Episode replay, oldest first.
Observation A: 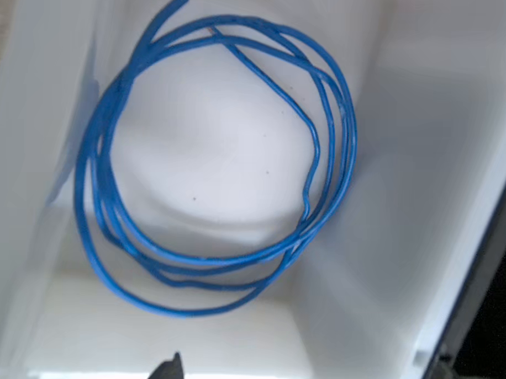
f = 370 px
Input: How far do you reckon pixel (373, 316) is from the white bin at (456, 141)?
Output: Estimated: 64 millimeters.
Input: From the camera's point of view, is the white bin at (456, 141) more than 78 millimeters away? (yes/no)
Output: Yes
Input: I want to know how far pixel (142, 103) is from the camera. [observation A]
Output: That's 144 millimeters.
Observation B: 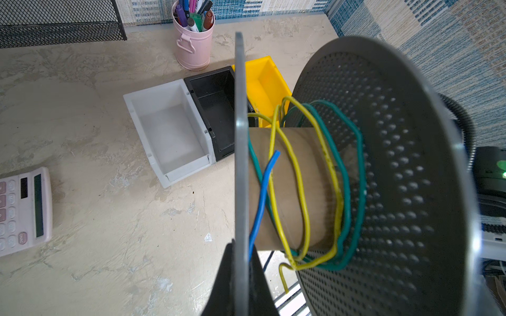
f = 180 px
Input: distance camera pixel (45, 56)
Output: Roughly 397 millimeters from the viewpoint.
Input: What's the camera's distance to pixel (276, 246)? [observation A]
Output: 165 millimeters.
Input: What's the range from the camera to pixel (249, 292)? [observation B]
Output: Roughly 65 millimeters.
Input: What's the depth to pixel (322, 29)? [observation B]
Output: I'd say 706 millimeters.
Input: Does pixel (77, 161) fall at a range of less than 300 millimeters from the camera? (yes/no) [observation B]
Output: No
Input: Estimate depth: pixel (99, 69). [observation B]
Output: About 422 millimeters from the camera.
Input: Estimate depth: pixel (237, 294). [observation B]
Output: About 58 millimeters.
